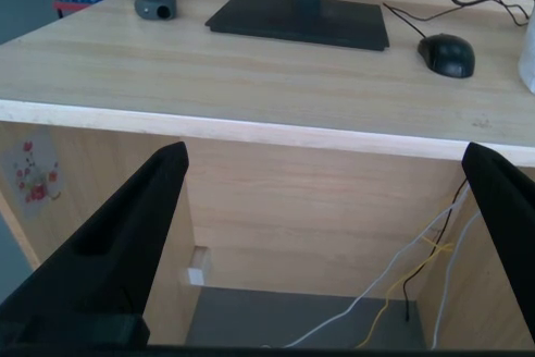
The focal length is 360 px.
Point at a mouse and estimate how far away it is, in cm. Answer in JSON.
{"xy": [448, 54], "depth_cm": 36.9}
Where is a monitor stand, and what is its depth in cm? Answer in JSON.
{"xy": [302, 20], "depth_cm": 45.8}
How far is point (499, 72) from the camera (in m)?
0.392
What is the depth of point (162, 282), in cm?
79.8
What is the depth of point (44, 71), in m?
0.305
